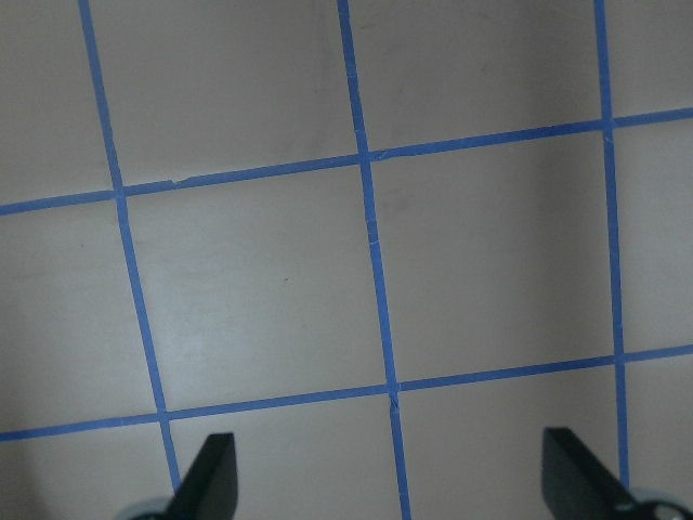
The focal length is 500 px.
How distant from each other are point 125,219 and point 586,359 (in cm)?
49.1

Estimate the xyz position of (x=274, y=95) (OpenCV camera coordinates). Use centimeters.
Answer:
(-7.1, -15.7, 48.3)

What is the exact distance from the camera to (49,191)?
1.638ft

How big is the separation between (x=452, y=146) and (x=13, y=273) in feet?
1.51

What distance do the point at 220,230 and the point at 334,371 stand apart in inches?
7.30

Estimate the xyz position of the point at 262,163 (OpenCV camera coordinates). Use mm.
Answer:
(-84, -95, 493)

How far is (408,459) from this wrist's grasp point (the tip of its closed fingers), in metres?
0.41

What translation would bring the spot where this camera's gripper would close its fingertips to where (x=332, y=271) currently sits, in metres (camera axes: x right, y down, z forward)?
(-0.028, -0.046, 0.349)

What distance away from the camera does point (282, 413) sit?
533 mm

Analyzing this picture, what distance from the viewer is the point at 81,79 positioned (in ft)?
1.58

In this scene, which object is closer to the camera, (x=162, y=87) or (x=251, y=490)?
(x=162, y=87)

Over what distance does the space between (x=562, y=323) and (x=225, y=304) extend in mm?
345

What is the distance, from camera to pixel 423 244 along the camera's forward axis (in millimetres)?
504

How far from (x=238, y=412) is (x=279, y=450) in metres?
0.06

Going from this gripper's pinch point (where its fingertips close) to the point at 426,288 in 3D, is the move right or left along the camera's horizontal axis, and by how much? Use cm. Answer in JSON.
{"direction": "right", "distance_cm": 6.7}

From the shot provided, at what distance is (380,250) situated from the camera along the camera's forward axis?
50.5 centimetres

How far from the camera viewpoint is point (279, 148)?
49.1 centimetres

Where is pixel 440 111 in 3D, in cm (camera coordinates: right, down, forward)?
(8.8, -14.3, 48.4)

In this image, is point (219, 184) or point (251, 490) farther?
point (251, 490)

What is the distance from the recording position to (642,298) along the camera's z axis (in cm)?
51.0

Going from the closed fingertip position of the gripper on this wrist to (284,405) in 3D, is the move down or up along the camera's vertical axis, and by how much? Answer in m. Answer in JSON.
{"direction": "down", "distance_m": 0.096}

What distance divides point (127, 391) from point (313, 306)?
0.718 ft

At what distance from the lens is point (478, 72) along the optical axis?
478 mm

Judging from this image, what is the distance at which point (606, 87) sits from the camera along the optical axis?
0.48m

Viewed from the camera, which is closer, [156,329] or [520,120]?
[520,120]
